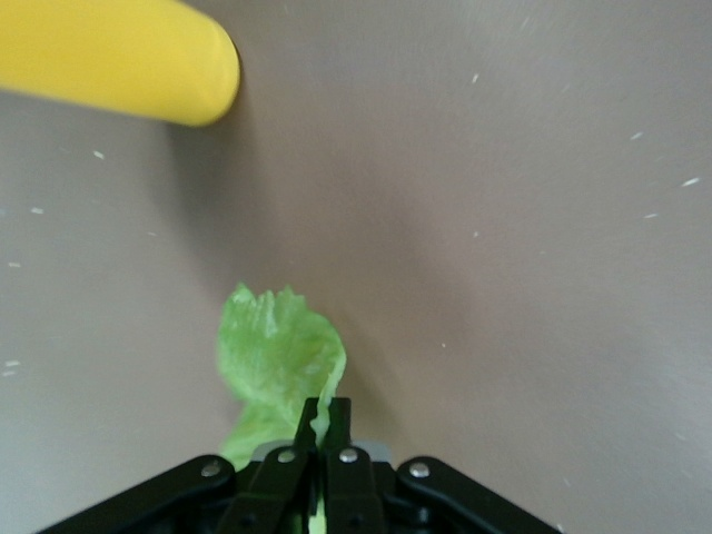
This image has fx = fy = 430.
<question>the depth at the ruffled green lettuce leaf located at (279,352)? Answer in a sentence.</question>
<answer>Along the camera's viewing axis, the ruffled green lettuce leaf located at (279,352) is 0.185 metres out.</answer>
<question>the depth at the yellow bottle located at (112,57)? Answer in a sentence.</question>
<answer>Along the camera's viewing axis, the yellow bottle located at (112,57) is 0.134 metres out.</answer>
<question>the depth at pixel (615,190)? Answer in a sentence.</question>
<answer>Along the camera's viewing axis, pixel (615,190) is 0.154 metres out.</answer>
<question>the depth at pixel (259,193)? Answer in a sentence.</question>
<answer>Along the camera's viewing axis, pixel (259,193) is 0.201 metres out.</answer>
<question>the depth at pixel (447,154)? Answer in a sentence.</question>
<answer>Along the camera's viewing axis, pixel (447,154) is 0.171 metres out.</answer>
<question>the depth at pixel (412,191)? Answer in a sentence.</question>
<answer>Along the camera's viewing axis, pixel (412,191) is 0.178 metres out.</answer>
